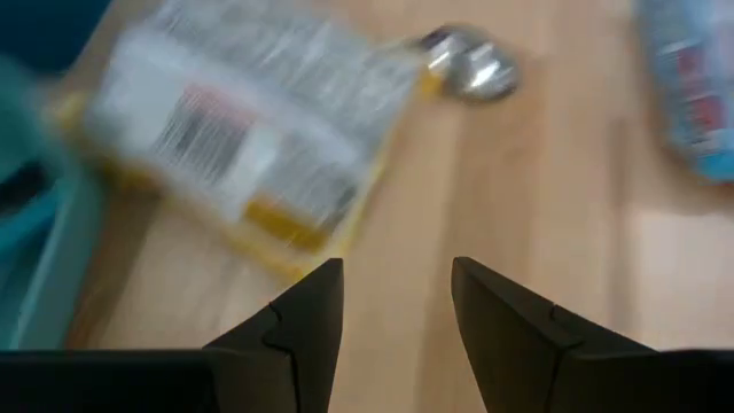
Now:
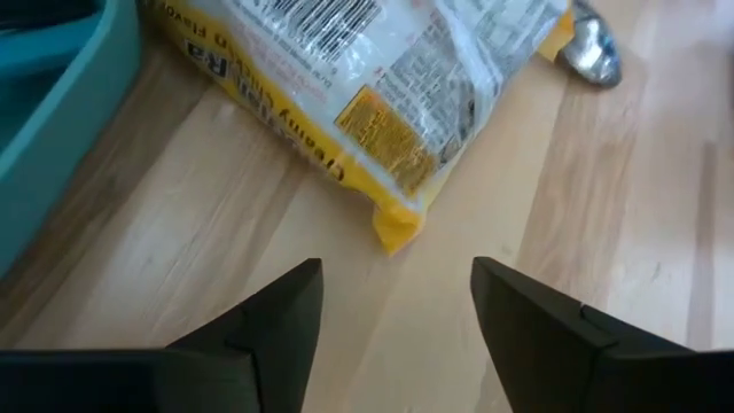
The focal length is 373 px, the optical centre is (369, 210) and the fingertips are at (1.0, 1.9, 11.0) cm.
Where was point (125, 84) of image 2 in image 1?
[93, 228]
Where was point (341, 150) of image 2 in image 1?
[250, 239]
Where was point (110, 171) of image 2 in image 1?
[97, 291]
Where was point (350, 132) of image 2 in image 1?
[252, 224]
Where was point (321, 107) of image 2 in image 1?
[229, 212]
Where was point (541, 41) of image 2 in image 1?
[403, 100]
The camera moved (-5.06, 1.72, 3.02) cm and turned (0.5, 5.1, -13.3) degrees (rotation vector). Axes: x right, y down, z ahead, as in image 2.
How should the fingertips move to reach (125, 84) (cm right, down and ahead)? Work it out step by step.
Same point in image 1: (93, 228)
Lens distortion: small
Corrected for the turn = (93, 228) rotated by (-0.5, -5.1, 13.3) degrees = (41, 160)
Shift in x = 41 - 125 = -84 px
Pixels from centre = 41 - 369 = -328 px
Depth = (focal length × move right - pixels from centre × move ahead) / shift = (373 × (-5.06) - (-328) × 3.02) / (-84) = (-1887.38 - (-990.56)) / (-84) = -896.82 / (-84) = 10.7 cm
Right of the camera = (x - centre x) × depth / focal length = (125 - 369) × 10.7 / 373 = -7.0 cm
Down from the camera = (y - centre y) × depth / focal length = (84 - 210) × 10.7 / 373 = -3.6 cm
Offset = (right, down, depth) - fingertips = (-7.0, -3.6, 10.7) - (1.0, 1.9, 11.0) = (-8.0, -5.5, -0.3) cm
Between the fingers? no
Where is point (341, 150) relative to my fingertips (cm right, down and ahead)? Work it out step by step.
Same point in image 1: (250, 239)
Lens distortion: small
Corrected for the turn = (250, 239) rotated by (-0.5, -5.1, 13.3) degrees = (208, 210)
Shift in x = 208 - 341 = -133 px
Pixels from centre = 208 - 369 = -161 px
Depth = (focal length × move right - pixels from centre × move ahead) / shift = (373 × (-5.06) - (-161) × 3.02) / (-133) = (-1887.38 - (-486.22)) / (-133) = -1401.16 / (-133) = 10.5 cm
Right of the camera = (x - centre x) × depth / focal length = (341 - 369) × 10.5 / 373 = -0.8 cm
Down from the camera = (y - centre y) × depth / focal length = (150 - 210) × 10.5 / 373 = -1.7 cm
Offset = (right, down, depth) - fingertips = (-0.8, -1.7, 10.5) - (1.0, 1.9, 11.0) = (-1.8, -3.6, -0.5) cm
Between the fingers? no
